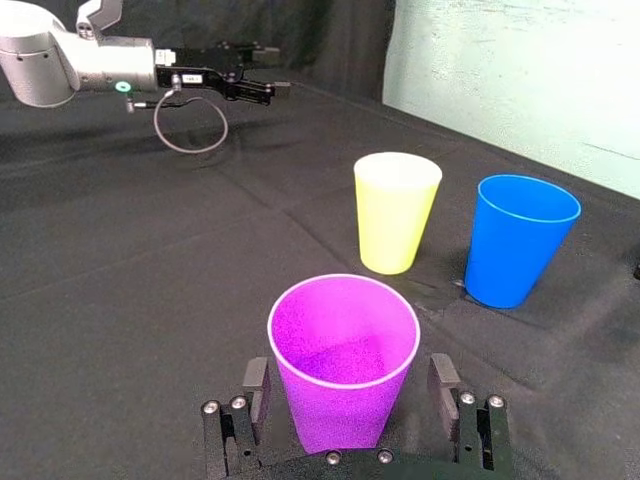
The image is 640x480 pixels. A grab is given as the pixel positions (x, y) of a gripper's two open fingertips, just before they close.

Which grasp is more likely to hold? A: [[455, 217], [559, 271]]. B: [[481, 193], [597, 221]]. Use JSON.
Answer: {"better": "A", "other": "misses"}

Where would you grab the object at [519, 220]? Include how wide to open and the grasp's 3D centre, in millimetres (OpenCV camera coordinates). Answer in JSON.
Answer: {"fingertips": [[454, 217], [581, 253]], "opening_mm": 85, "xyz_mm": [134, -9, 276]}

